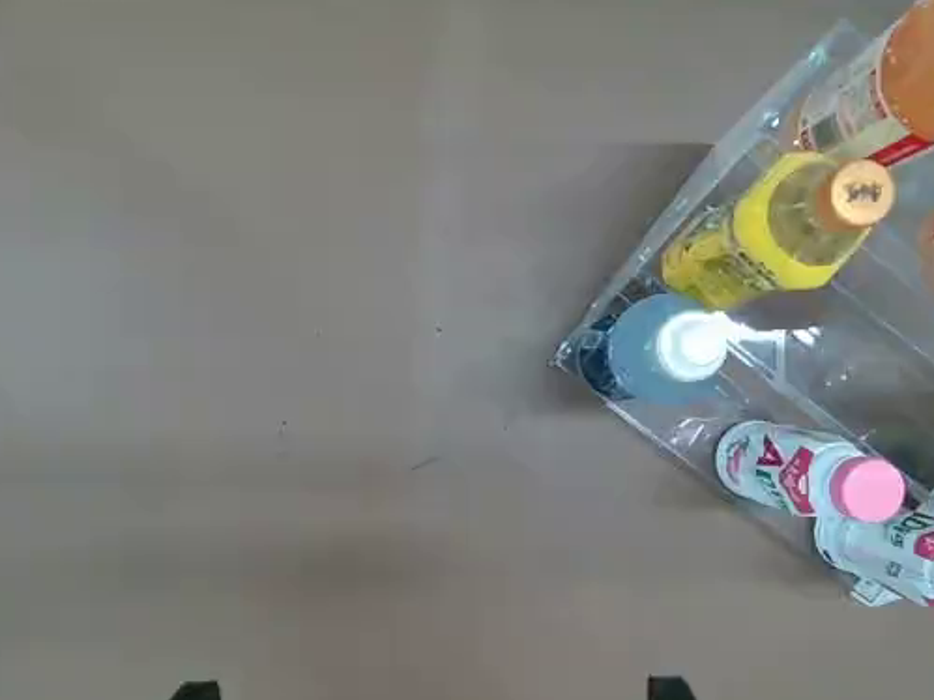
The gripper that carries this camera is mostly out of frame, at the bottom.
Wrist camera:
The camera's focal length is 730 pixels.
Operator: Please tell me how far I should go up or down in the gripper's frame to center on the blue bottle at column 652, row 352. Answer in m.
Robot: Up by 0.068 metres
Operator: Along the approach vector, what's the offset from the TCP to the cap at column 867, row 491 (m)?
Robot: About 0.281 metres
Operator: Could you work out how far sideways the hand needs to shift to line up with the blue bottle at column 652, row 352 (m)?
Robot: Right by 0.105 metres
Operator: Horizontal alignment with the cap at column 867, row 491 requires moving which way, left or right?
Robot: Right
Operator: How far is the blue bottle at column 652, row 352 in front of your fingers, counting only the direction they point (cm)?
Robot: About 27.0 centimetres
